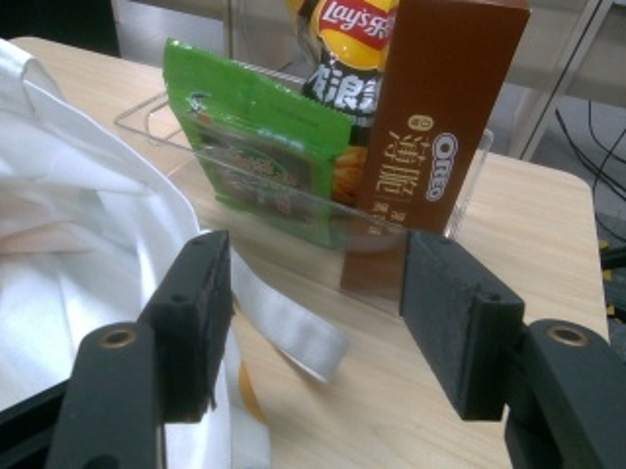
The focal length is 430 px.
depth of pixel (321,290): 31.2 cm
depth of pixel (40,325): 25.8 cm
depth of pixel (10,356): 24.1 cm
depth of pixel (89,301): 27.0 cm
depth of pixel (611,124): 193.3 cm
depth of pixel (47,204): 28.0 cm
